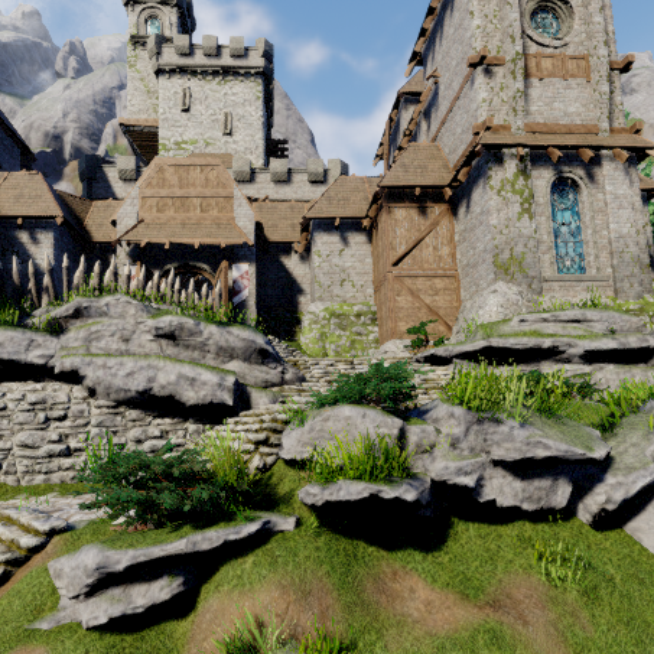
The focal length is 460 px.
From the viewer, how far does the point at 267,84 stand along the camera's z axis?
48.6 meters

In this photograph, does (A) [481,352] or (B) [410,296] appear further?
(B) [410,296]

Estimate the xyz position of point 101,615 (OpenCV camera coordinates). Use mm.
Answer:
(-2890, 3711, 5560)

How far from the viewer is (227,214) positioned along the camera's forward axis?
22.7m

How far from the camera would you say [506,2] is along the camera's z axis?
18.9 meters

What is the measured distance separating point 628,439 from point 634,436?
4.1 inches

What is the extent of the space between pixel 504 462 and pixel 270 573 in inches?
170

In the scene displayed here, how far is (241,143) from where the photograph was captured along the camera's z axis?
45524mm

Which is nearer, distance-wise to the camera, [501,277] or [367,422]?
[367,422]

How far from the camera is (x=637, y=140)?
18399 millimetres

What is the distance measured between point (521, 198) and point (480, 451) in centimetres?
1266

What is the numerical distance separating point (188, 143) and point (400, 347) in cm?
3567

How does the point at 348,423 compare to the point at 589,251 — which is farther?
the point at 589,251

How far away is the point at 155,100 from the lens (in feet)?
159

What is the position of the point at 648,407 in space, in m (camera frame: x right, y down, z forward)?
(6.12, 1.57, 8.79)

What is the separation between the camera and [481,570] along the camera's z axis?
6.96 m

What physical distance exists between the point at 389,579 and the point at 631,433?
5145 mm

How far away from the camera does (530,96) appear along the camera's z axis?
61.0ft

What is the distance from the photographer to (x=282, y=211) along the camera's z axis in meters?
27.4

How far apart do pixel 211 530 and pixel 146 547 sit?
0.86 metres

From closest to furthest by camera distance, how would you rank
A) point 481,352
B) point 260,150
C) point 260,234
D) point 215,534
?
point 215,534, point 481,352, point 260,234, point 260,150

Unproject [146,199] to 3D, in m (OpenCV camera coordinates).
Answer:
(-8.61, -5.95, 22.50)

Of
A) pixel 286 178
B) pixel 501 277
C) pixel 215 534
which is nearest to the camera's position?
pixel 215 534
